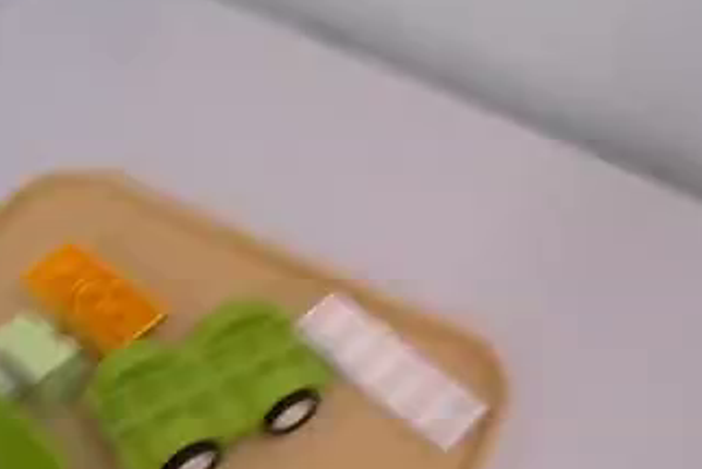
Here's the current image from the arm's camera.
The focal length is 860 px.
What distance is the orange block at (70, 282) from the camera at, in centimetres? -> 38.5 centimetres.
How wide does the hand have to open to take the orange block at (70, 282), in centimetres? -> Probably around 3.2 centimetres.
